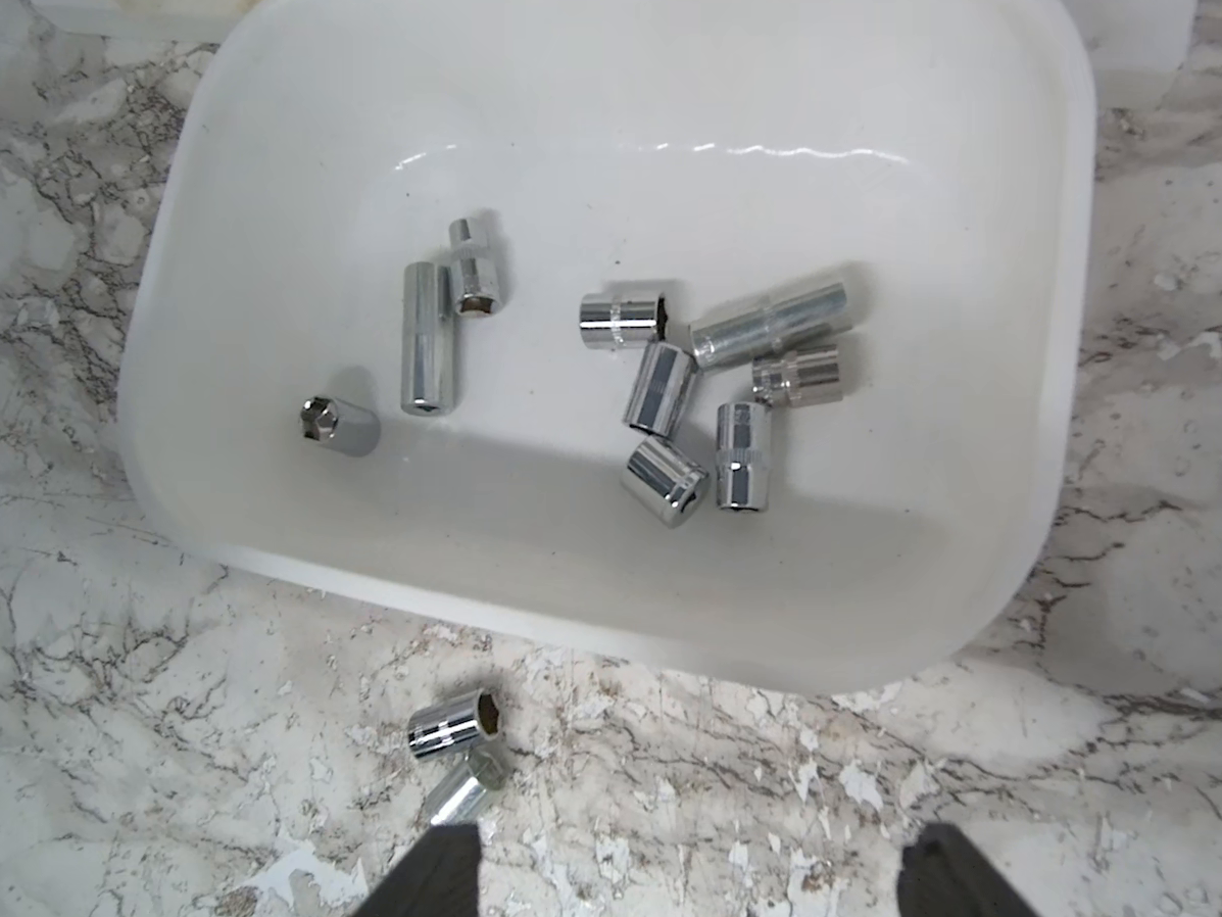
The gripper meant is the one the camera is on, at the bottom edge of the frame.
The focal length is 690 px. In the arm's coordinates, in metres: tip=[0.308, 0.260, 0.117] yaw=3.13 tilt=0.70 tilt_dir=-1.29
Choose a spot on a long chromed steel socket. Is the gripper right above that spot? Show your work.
Long chromed steel socket: pixel (773, 321)
Where the gripper would land: (764, 748)
Offset right in the image ≈ 0.007 m
Offset up in the image ≈ 0.115 m
Image right, in the arm's axes = (cos(yaw), sin(yaw)) = (cos(3.13), sin(3.13)) = (-1.000, 0.012)
Image up, in the arm's axes = (-sin(yaw), cos(yaw)) = (-0.012, -1.000)
Move = offset right × image right + offset up × image up = 0.007 × (-1.000, 0.012) + 0.115 × (-0.012, -1.000) = (-0.008, -0.115) m
Target = tip + move = (0.308, 0.260) + (-0.008, -0.115) = (0.300, 0.145) m
Length of the move = √((-0.008)² + (-0.115)²) = 0.115 m
Lined up (within 0.02 m)? 0.115 ≥ 0.02, so no
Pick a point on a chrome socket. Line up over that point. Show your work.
Chrome socket: pixel (664, 478)
Where the gripper would land: (764, 748)
Offset right in the image ≈ -0.027 m
Offset up in the image ≈ 0.073 m
Image right, in the arm's axes = (cos(yaw), sin(yaw)) = (cos(3.13), sin(3.13)) = (-1.000, 0.012)
Image up, in the arm's axes = (-sin(yaw), cos(yaw)) = (-0.012, -1.000)
Move = offset right × image right + offset up × image up = -0.027 × (-1.000, 0.012) + 0.073 × (-0.012, -1.000) = (0.026, -0.073) m
Target = tip + move = (0.308, 0.260) + (0.026, -0.073) = (0.334, 0.187) m
Length of the move = √(0.026² + (-0.073)²) = 0.077 m
Lined up before moving (within 0.02 m)? 0.077 ≥ 0.02, so no
